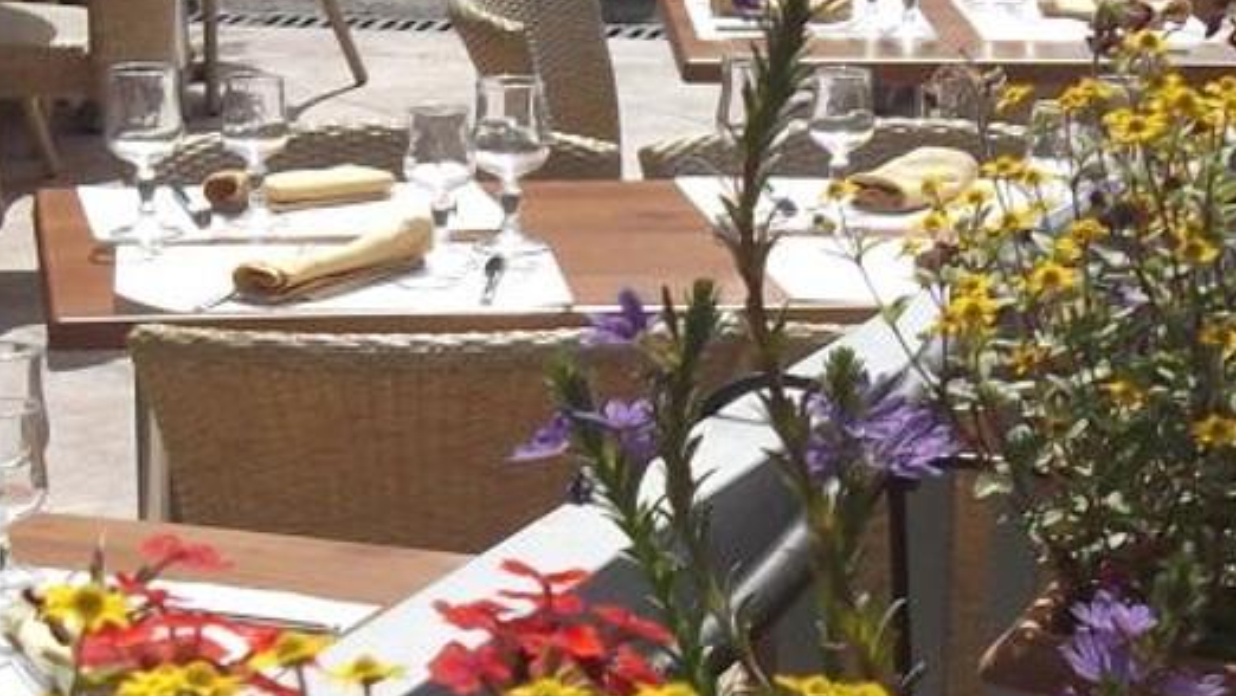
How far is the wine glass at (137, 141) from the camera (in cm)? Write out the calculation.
Edge pixels: (140, 61), (140, 243)
Actual span ≈ 19.3 cm
Span in the image = 243 - 61 = 182 px
Focal length ≈ 3940 px
Depth = focal length × actual span / span in the image = 3940 × 19.3 / 182 = 417.8 cm
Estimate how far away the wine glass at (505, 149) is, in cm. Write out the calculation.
Edge pixels: (510, 73), (510, 241)
Actual span ≈ 17.2 cm
Span in the image = 241 - 73 = 168 px
Depth = focal length × actual span / span in the image = 3940 × 17.2 / 168 = 403.4 cm
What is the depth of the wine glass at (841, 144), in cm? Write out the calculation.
Edge pixels: (817, 66), (829, 208)
Actual span ≈ 14.8 cm
Span in the image = √((829 - 817)² + (208 - 66)²) = 143 px
Depth = focal length × actual span / span in the image = 3940 × 14.8 / 143 = 407.8 cm
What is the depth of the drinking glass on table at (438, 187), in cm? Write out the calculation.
Edge pixels: (434, 106), (442, 252)
Actual span ≈ 15.3 cm
Span in the image = √((442 - 434)² + (252 - 106)²) = 146 px
Depth = focal length × actual span / span in the image = 3940 × 15.3 / 146 = 412.9 cm
